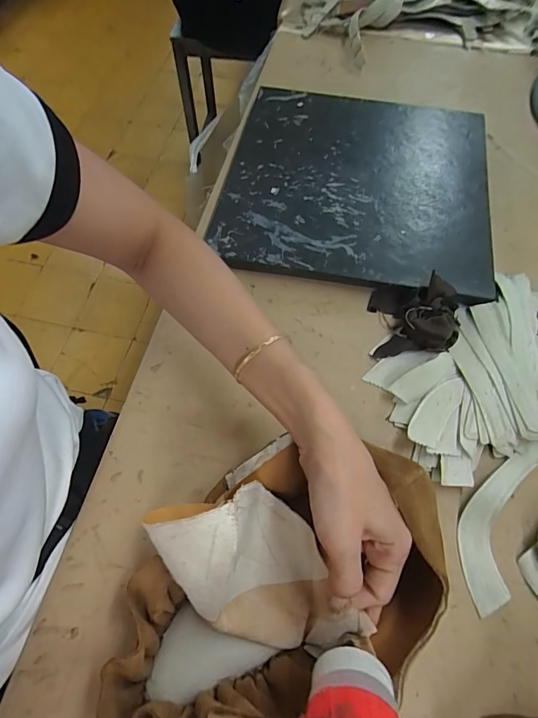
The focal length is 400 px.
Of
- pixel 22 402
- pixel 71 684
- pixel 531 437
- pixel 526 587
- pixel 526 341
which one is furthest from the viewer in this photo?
pixel 526 341

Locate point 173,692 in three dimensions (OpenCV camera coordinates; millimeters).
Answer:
(-64, 224, 266)

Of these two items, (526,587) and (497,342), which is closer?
(526,587)

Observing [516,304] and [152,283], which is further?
[516,304]

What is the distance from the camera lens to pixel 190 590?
0.804 feet

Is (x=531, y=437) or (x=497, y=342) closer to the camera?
(x=531, y=437)

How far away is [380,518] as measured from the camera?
243mm

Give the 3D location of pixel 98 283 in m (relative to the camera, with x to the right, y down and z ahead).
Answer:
(-0.572, -0.255, 1.329)

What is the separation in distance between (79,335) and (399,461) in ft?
3.931

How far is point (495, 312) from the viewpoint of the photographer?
39.2 cm

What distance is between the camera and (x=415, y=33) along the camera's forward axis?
663mm

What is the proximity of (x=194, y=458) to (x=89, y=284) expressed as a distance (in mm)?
1182

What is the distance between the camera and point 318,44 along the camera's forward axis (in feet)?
2.125

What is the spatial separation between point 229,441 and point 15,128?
26.7 cm

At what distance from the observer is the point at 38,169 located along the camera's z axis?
20.8cm

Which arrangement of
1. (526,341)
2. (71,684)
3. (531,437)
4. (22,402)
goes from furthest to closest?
(526,341)
(531,437)
(71,684)
(22,402)

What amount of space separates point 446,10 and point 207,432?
787 millimetres

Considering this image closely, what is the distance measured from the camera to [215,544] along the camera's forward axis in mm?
228

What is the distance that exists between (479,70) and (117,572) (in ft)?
2.674

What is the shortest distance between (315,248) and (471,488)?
0.902 feet

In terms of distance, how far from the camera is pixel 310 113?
0.528 meters

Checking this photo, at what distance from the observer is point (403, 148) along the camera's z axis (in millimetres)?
493

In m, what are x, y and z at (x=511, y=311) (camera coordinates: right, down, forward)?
(0.240, -0.047, 0.392)
